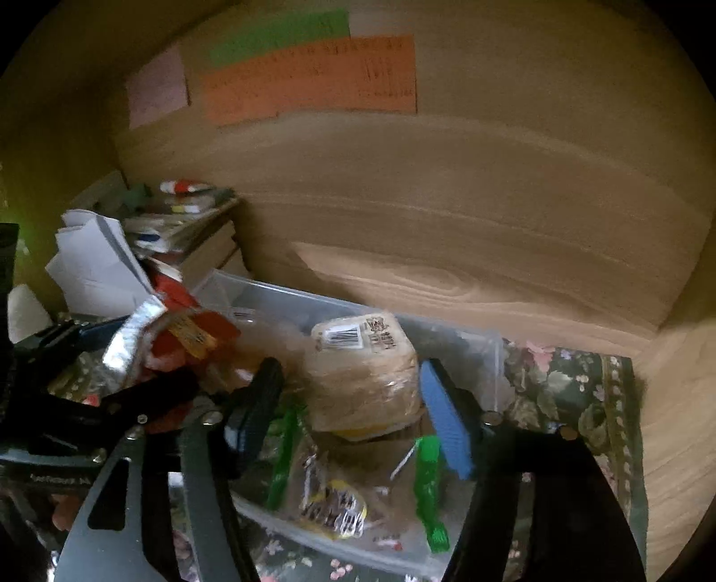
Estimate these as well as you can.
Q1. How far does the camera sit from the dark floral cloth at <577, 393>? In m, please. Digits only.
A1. 0.191

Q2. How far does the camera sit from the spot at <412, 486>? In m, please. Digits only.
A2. 0.100

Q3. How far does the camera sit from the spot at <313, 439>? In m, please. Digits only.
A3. 0.129

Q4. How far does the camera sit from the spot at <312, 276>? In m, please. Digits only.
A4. 0.312

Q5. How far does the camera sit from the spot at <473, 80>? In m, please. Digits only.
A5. 0.131

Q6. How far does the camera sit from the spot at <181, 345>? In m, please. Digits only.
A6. 0.124

